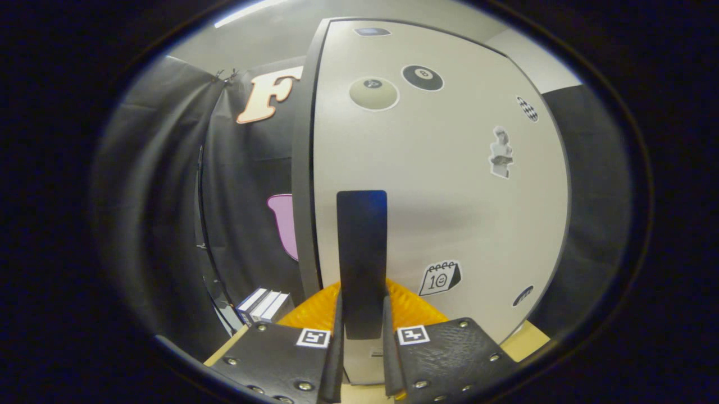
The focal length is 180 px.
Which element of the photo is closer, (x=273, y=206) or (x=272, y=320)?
(x=272, y=320)

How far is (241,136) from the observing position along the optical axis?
0.521 m

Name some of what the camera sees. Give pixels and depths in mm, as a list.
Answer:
- dark handle (361,252): 110 mm
- cabinet door (449,196): 139 mm

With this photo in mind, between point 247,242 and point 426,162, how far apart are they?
2.142 ft

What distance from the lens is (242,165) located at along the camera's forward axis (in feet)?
1.754

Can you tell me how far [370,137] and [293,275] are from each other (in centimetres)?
61.1

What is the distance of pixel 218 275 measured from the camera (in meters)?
0.534

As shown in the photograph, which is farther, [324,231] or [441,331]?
[324,231]

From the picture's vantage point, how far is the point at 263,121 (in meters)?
0.521

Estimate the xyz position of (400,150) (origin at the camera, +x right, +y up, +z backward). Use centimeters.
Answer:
(2.9, 5.3, -13.6)

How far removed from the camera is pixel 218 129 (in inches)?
19.63

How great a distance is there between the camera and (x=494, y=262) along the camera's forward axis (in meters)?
0.147

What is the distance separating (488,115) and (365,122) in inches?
5.03

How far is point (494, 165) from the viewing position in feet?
0.444

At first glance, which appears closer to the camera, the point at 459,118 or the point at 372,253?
the point at 372,253

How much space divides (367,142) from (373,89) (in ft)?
0.206

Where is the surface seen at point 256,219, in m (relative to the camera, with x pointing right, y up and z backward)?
(-0.369, -0.041, -0.556)

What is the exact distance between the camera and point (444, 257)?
0.474ft
